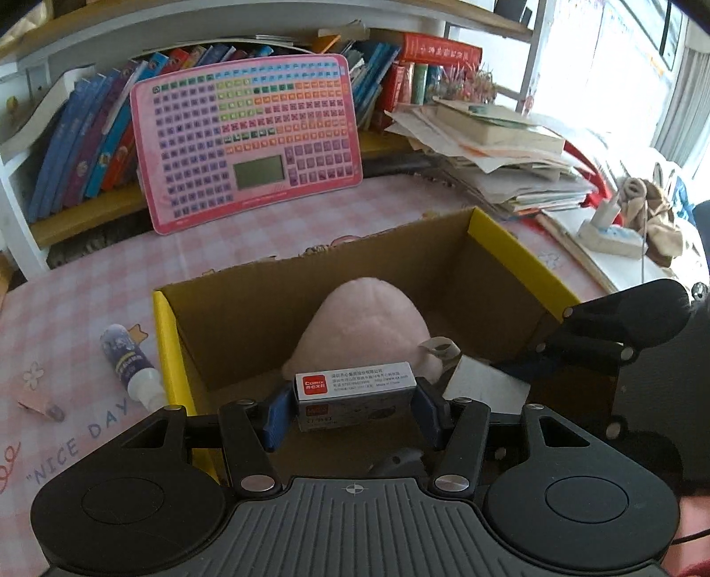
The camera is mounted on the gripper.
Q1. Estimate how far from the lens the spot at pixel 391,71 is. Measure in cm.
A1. about 47.9 centimetres

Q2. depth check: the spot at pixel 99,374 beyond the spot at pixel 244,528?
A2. yes

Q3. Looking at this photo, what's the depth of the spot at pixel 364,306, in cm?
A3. about 18.3 centimetres

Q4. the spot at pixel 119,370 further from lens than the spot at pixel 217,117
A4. no

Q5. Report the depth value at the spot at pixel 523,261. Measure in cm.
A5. about 21.6 centimetres

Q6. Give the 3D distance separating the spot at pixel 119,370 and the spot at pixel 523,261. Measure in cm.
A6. about 32.4 centimetres

